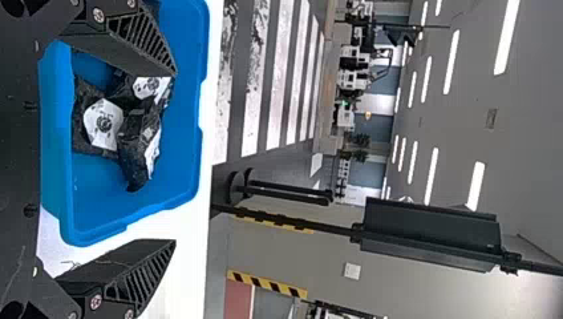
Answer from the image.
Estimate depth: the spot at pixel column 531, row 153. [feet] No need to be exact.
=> 9 ft or so.
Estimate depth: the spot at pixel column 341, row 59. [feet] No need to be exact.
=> 29 ft or so.
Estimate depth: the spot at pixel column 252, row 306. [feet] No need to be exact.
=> 13 ft or so.
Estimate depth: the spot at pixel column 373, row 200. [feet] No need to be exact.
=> 6 ft or so.
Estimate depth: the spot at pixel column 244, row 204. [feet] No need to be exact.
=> 9 ft or so.
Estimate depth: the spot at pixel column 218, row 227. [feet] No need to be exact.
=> 8 ft or so.
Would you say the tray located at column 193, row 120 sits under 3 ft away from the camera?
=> yep
